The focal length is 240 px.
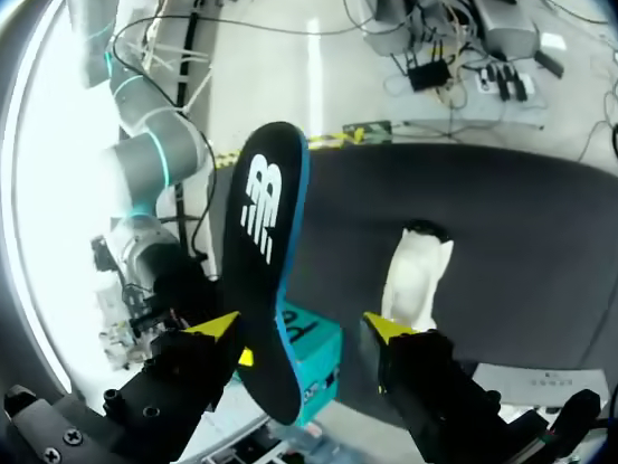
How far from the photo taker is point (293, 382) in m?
0.142

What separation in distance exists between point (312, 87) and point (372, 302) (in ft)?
4.576

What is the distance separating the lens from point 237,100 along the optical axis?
6.049 ft

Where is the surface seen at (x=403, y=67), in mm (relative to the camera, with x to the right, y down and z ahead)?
(445, -754, 832)

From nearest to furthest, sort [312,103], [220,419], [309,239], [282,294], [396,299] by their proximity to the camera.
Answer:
1. [282,294]
2. [396,299]
3. [309,239]
4. [312,103]
5. [220,419]

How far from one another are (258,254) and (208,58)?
306.7 centimetres

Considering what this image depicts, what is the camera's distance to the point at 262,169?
130 millimetres

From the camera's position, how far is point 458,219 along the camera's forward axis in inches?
13.13

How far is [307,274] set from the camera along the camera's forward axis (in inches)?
22.46

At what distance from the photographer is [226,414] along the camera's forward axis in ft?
7.297

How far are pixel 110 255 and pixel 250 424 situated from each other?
254.7 cm

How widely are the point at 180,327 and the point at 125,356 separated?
3510 millimetres

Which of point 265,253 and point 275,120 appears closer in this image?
point 265,253

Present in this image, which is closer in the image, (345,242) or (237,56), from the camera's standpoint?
(345,242)

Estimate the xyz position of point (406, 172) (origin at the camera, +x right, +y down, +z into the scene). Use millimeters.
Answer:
(170, -102, 379)

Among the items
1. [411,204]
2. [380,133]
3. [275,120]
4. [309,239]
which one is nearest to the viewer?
[411,204]

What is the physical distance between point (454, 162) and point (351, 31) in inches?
52.01

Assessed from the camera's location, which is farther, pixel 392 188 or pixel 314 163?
pixel 314 163

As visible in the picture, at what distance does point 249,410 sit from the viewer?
7.714ft

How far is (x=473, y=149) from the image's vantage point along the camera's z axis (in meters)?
0.294

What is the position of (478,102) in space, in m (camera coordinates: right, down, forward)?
(0.715, -0.533, 0.683)

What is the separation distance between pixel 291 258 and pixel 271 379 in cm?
11.0

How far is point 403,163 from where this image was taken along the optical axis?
37.8 cm
